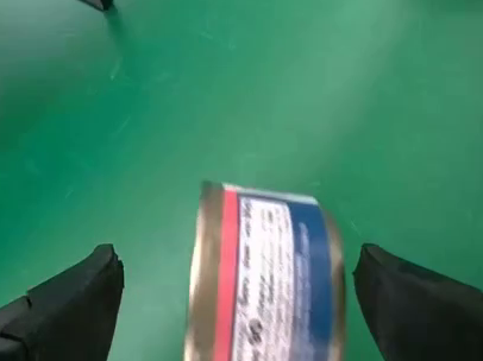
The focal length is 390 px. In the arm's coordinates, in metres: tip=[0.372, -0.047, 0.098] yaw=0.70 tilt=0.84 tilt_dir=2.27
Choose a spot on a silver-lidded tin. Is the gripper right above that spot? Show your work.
Silver-lidded tin: pixel (265, 295)
Spot straight below the gripper: (237, 265)
Error right in the image: about 0.007 m
Error up in the image: about -0.009 m
Image right, in the arm's axes = (cos(yaw), sin(yaw)) = (cos(0.70), sin(0.70)) = (0.765, 0.644)
Image up, in the arm's axes = (-sin(yaw), cos(yaw)) = (-0.644, 0.765)
Move = error right * image right + error up * image up = 0.007 * (0.765, 0.644) + (-0.009) * (-0.644, 0.765) = (0.011, -0.002) m
Goal = tip + move = (0.372, -0.047) + (0.011, -0.002) = (0.383, -0.049) m
Length of the move = sqrt(0.011^2 + (-0.002)^2) = 0.011 m
Lined up (within 0.02 m)? 0.011 < 0.02, so yes
